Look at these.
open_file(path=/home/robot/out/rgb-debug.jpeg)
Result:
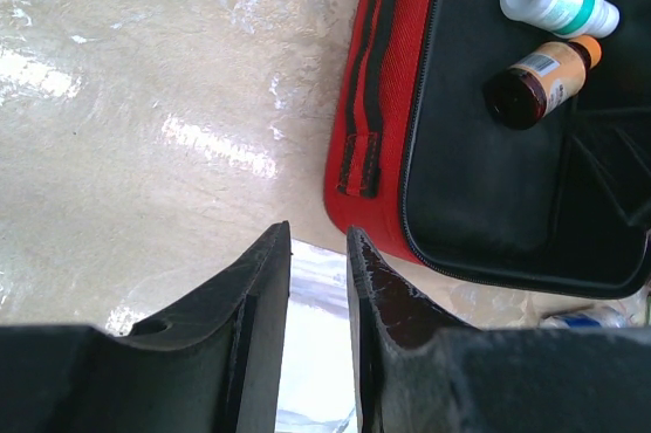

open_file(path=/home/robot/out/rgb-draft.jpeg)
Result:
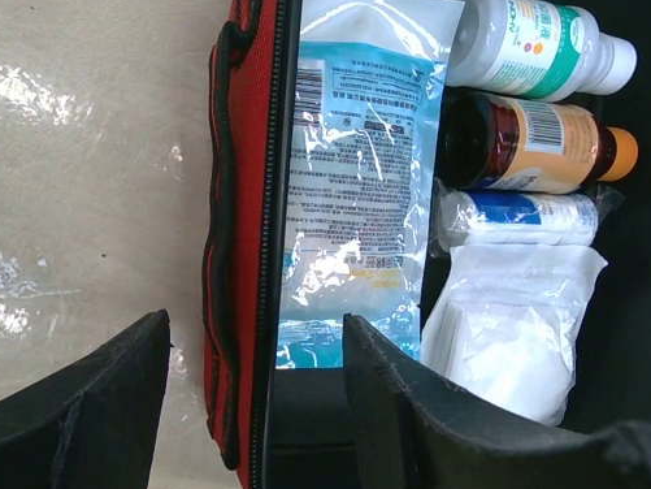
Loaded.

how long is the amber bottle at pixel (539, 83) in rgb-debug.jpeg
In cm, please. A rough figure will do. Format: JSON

{"value_cm": 10}

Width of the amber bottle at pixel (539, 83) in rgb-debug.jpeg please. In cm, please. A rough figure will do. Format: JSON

{"value_cm": 4}

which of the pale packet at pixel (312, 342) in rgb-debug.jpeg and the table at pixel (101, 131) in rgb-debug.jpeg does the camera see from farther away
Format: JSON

{"value": "pale packet"}

